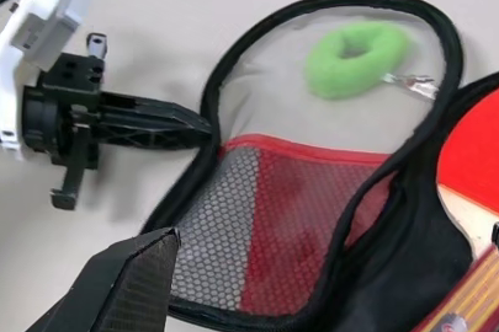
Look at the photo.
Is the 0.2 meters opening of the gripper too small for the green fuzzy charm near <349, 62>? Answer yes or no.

No.

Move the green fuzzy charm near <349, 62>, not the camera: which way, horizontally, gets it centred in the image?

Left.

